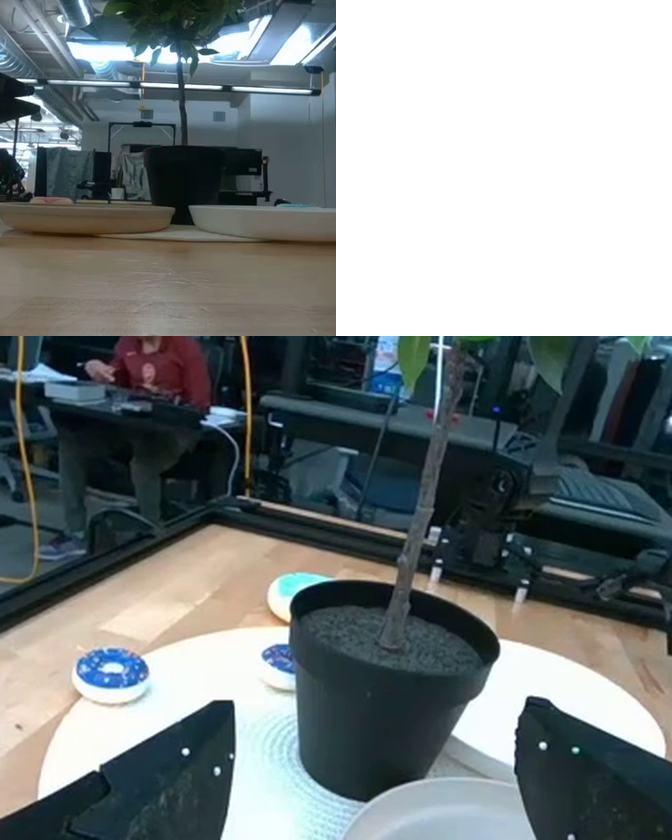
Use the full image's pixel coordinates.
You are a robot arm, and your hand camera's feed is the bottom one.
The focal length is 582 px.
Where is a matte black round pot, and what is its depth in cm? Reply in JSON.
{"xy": [391, 682], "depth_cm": 28.8}
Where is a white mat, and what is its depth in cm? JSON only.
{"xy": [269, 767], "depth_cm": 35.5}
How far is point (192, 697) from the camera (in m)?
0.405
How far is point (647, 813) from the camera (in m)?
0.071
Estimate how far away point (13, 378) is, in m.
2.116
